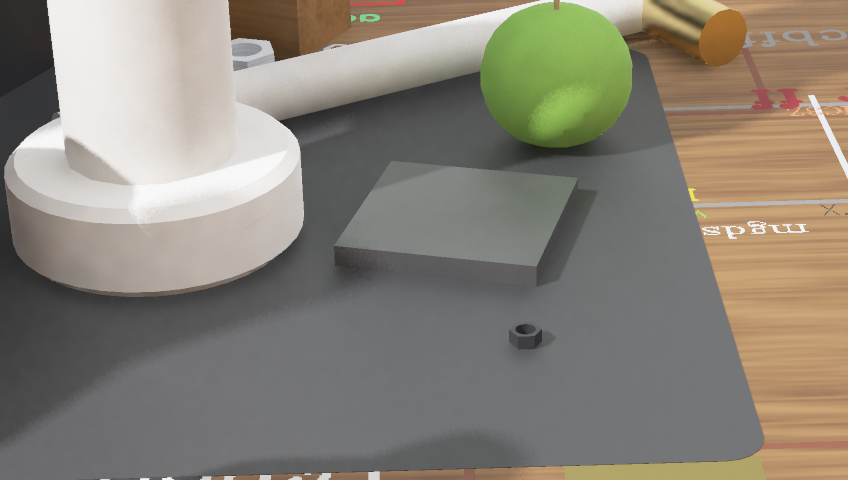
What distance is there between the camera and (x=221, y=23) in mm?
702

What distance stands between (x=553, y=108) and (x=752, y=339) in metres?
0.152

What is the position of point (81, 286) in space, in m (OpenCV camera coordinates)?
(-0.122, 0.017, 0.704)

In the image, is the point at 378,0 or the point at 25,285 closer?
the point at 25,285

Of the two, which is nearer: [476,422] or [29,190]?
[476,422]

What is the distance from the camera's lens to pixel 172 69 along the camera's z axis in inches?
27.15

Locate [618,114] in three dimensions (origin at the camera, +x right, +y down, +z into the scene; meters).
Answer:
(0.078, -0.050, 0.796)

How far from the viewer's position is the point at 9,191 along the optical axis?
71.6 centimetres

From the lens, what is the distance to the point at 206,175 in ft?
2.335

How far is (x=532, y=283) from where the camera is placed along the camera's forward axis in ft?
2.308

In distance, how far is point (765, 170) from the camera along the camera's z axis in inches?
30.94

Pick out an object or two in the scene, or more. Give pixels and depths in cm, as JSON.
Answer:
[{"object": "nut", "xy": [525, 335], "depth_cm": 66.3}]

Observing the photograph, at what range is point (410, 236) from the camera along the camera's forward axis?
72.4 centimetres

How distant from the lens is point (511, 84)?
782mm

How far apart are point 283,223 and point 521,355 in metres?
0.112

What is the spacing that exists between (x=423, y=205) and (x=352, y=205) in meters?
0.034

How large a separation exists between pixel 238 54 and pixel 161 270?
215 millimetres

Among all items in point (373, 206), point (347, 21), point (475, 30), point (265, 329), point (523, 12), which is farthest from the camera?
point (347, 21)
